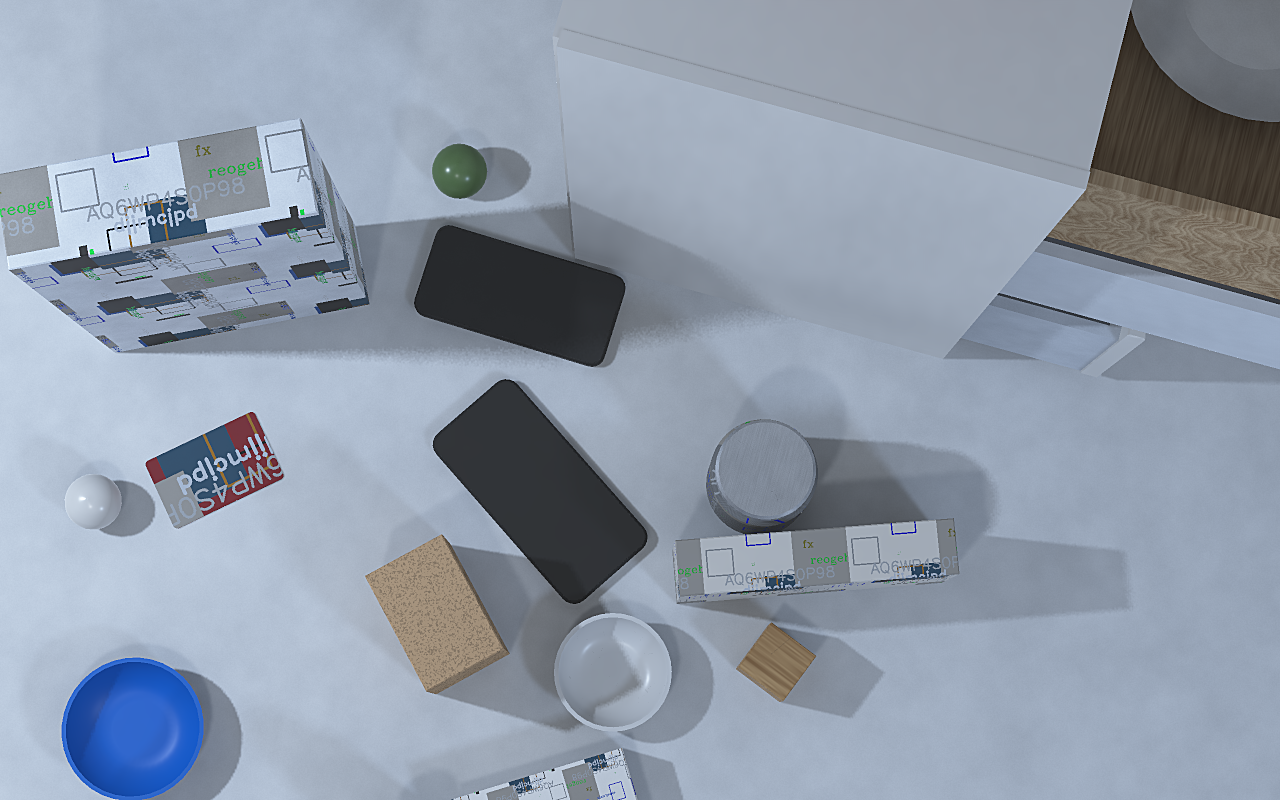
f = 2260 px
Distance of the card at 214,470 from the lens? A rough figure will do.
The card at 214,470 has a depth from the camera of 1.6 m.
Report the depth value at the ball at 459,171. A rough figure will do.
The depth of the ball at 459,171 is 1.6 m.
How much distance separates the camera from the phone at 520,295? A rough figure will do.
Relative to the camera, the phone at 520,295 sits at a depth of 1.6 m.
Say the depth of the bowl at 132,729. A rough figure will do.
The camera sees the bowl at 132,729 at a depth of 1.6 m.
